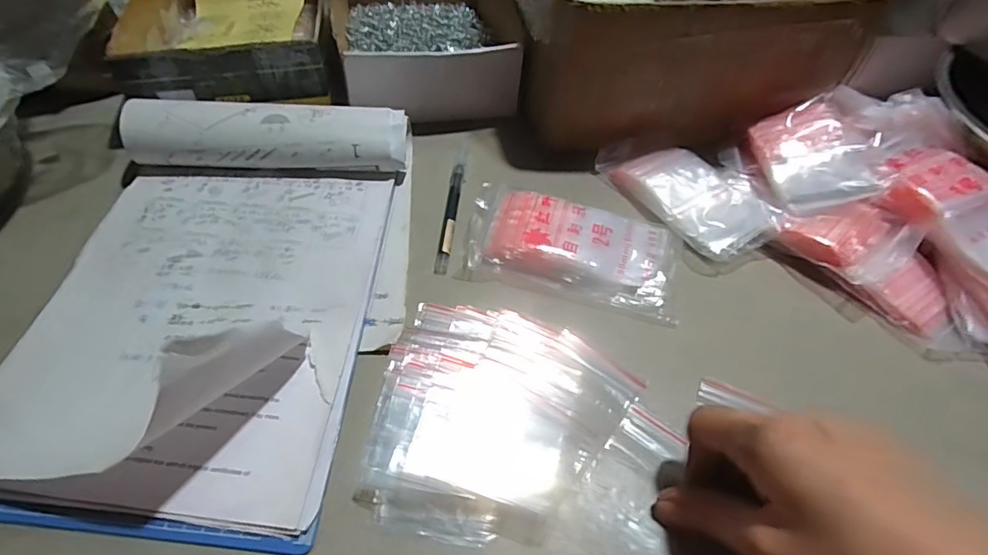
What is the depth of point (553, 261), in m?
0.363
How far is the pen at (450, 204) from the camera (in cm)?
40.6
